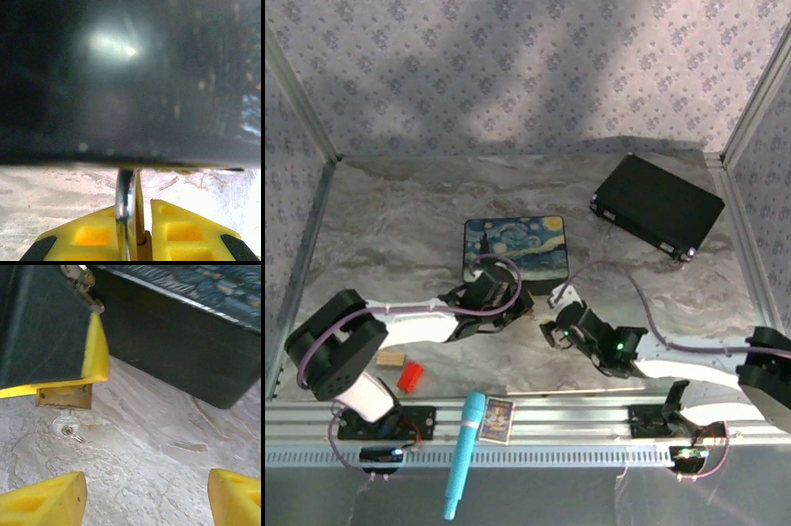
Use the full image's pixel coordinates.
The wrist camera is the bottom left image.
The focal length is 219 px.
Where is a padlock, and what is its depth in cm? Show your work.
Position in the image: (63, 396)
Endpoints: (36, 395), (91, 396)
Size in the image = √((91 − 36)² + (396 − 395)²) = 55 px
Real size ≈ 3.0 cm
Depth = focal length × real size / size in the image = 219 × 3.0 / 55 = 11.9 cm
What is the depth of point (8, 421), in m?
0.168
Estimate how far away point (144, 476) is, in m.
0.153
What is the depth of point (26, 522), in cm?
5.7
